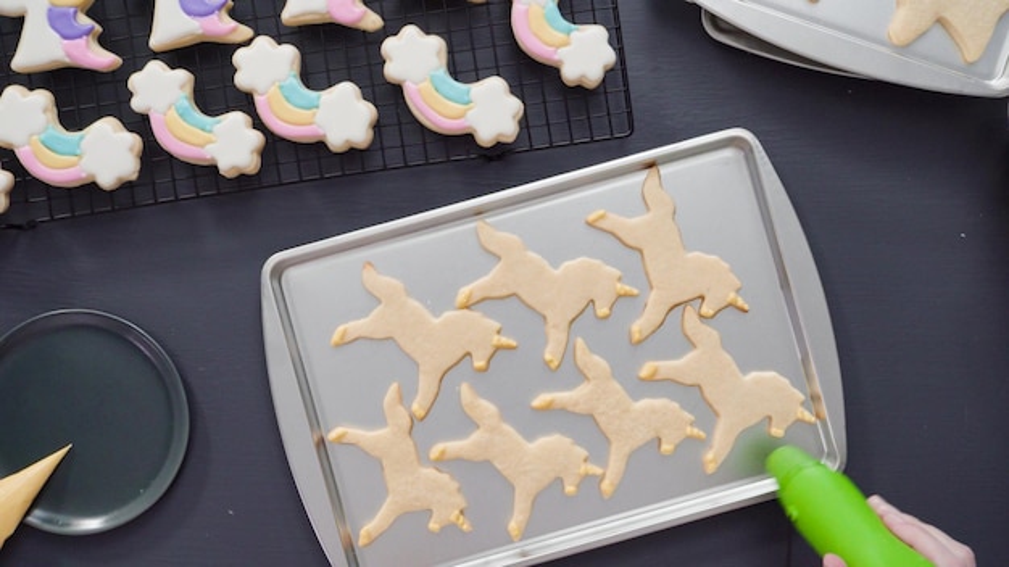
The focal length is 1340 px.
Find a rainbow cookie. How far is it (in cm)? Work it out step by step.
Position in the image: (302, 102)
Edge pixels: (232, 57), (369, 142)
Size in pixels = √((369 - 232)² + (142 - 57)²) = 161 px
True size ≈ 10.4 cm
Distance = focal length × true size / size in pixels = 1340 × 10.4 / 161 = 86.6 cm
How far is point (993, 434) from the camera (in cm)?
90.0
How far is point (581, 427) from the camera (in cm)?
88.1
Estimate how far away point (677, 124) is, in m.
0.893
